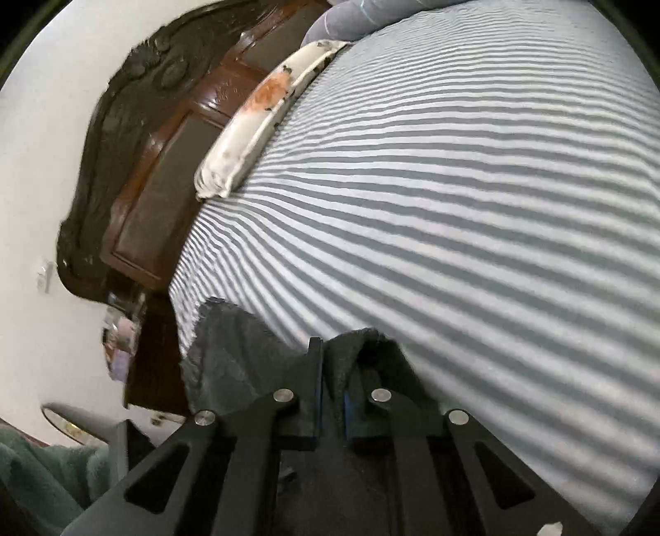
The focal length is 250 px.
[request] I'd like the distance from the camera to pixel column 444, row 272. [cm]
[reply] 15.6 centimeters
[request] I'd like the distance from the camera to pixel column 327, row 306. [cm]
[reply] 22.0 centimeters
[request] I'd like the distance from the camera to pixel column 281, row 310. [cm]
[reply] 26.4 centimeters
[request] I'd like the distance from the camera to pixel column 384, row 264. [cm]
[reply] 19.4 centimeters
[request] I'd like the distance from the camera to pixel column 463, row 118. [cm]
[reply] 18.2 centimeters
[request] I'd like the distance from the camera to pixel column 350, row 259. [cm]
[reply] 22.1 centimeters
